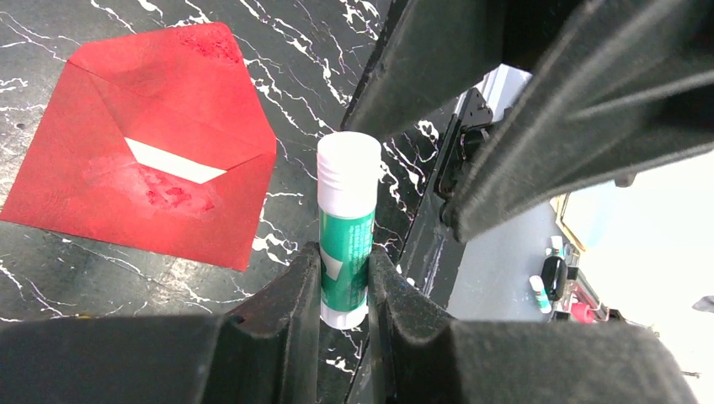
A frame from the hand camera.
Question: Depth reading at the spot at pixel <167, 222> in mm? Just the number.
Answer: 277

Question: Can you measure the spot at pixel <599, 174> to the spot at pixel <572, 308> in mm? Just the number.
Answer: 887

Question: the spot at pixel <599, 174> or the spot at pixel <572, 308> nearer to camera
Answer: spot at pixel <599, 174>

Question: Can you tell how far the spot at pixel <426, 292> is from the camera in mm? Just the number.
Answer: 483

Question: How far apart are the spot at pixel <152, 159> and the spot at pixel <426, 292> in real space, point to point in mm? Just the number.
Answer: 359

Question: Give me the range from the camera to the spot at pixel <41, 218>. [mm] Just the number.
Answer: 230

Question: Is the spot at pixel <152, 159> more than 400 mm from where the picture was taken? (yes/no)
Answer: No

